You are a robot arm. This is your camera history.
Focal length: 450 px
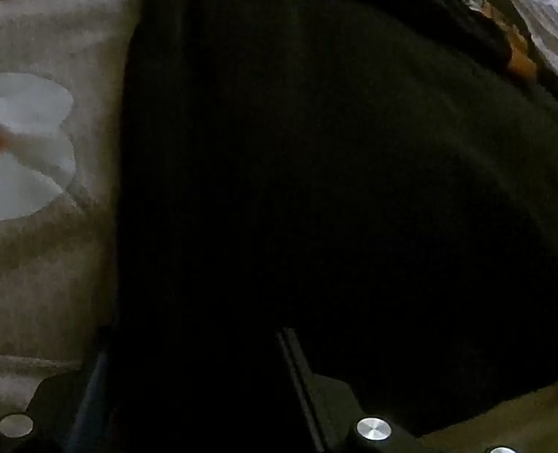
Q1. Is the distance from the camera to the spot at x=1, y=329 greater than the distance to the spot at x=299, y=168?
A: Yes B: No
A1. B

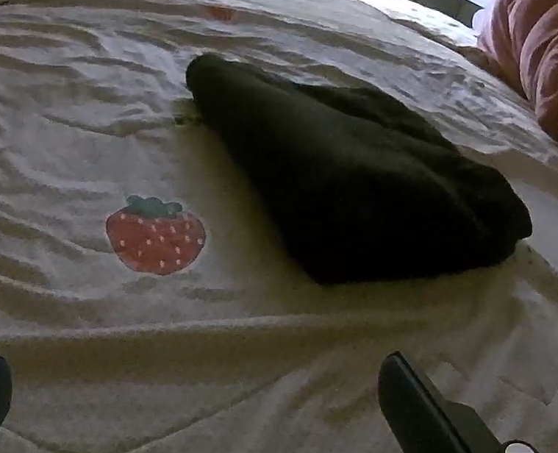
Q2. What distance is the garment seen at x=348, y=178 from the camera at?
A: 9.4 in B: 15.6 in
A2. A

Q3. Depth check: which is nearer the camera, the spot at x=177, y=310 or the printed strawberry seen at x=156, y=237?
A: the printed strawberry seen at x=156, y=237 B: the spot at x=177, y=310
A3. B

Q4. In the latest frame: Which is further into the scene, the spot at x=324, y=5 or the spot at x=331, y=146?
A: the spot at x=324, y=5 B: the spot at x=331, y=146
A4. A

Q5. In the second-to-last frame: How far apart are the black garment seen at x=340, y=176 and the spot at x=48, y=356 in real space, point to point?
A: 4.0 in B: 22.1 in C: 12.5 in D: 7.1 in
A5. A

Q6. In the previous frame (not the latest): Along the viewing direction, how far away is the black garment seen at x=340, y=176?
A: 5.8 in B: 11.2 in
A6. A

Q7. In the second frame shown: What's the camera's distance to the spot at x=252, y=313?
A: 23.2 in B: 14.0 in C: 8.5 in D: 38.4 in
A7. C

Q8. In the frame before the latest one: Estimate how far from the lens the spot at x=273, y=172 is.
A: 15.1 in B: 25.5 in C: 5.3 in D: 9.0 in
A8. C

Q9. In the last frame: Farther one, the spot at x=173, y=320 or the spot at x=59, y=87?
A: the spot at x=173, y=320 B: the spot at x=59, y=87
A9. B

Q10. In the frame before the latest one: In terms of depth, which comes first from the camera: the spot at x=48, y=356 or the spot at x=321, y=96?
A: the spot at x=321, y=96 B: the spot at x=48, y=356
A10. B

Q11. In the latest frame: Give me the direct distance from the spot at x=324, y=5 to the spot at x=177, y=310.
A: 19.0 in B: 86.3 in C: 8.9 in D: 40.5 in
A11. D

